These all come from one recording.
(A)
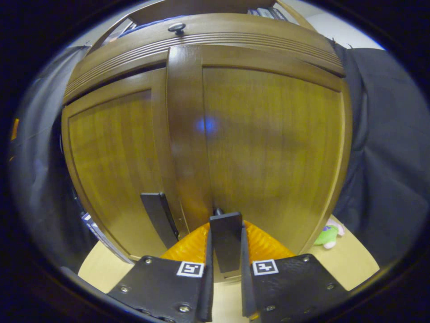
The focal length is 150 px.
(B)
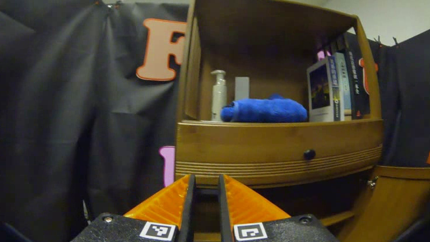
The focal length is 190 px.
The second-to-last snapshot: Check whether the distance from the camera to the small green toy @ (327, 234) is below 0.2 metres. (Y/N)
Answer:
N.
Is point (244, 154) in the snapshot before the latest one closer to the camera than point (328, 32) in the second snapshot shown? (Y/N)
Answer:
Y.
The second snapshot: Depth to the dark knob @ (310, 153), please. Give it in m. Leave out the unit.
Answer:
0.353
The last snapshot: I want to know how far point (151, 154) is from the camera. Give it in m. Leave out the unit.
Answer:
0.710
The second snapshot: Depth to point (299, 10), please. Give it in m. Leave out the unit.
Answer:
0.460
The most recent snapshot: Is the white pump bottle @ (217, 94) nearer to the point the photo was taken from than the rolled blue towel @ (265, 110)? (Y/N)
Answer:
N.
